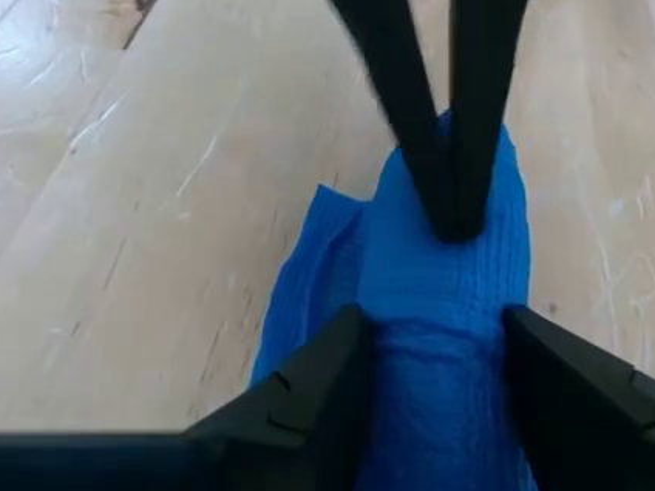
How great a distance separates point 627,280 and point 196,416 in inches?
5.20

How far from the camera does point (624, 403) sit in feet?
0.194

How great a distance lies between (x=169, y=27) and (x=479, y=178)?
14.9cm

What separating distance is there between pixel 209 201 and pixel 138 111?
0.142 ft

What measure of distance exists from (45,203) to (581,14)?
22.5cm

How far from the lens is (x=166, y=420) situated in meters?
0.124

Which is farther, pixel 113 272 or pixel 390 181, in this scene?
pixel 113 272

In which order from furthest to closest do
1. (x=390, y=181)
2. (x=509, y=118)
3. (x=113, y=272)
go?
(x=509, y=118) > (x=113, y=272) > (x=390, y=181)

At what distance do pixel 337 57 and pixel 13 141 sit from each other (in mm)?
110

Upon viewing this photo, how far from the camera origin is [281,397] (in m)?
0.066

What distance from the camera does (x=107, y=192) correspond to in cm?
15.5

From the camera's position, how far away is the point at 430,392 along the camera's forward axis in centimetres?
8.7

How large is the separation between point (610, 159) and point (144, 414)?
171 millimetres

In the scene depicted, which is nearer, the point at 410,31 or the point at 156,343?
the point at 410,31

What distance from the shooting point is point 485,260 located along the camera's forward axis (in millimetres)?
100

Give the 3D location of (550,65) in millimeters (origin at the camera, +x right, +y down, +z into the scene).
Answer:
(92, -74, 195)

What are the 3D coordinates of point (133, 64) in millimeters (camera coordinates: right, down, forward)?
(-67, -63, 182)

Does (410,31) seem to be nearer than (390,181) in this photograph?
Yes

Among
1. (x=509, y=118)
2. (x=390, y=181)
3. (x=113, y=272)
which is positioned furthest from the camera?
(x=509, y=118)

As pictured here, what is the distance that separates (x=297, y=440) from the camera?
56 millimetres

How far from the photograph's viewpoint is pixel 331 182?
161mm

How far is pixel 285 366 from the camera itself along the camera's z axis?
0.251 ft

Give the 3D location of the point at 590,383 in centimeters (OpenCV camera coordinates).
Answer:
(3.7, 1.9, 6.5)
